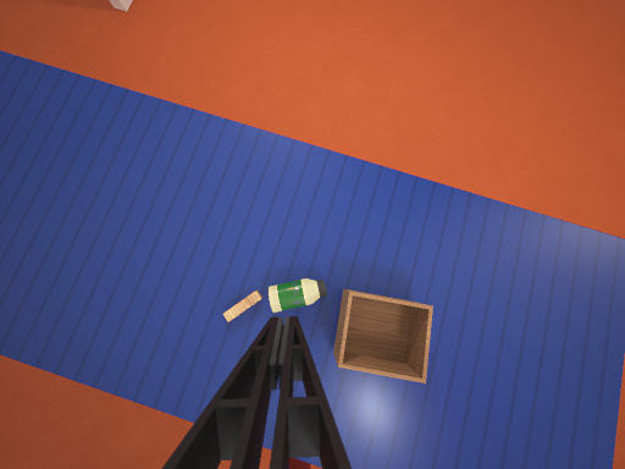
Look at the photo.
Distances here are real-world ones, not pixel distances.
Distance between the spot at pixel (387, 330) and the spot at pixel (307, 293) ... 16.2 cm
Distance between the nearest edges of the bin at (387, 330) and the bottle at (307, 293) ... 2.8 cm
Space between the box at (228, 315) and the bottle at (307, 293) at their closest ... 1.8 cm
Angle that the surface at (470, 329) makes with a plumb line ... 90 deg
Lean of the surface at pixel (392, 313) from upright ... 90 deg
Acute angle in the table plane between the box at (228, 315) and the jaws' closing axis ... 34 deg
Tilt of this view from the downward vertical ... 9 deg
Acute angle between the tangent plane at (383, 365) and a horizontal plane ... 89 deg
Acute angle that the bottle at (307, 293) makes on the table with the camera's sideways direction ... 12 deg
